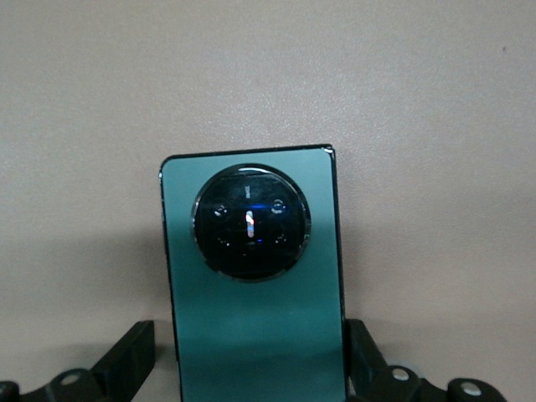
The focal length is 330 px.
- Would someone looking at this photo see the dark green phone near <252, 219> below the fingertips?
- no
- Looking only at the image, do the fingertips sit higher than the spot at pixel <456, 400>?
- yes
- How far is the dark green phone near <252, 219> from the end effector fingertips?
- 2.7 in
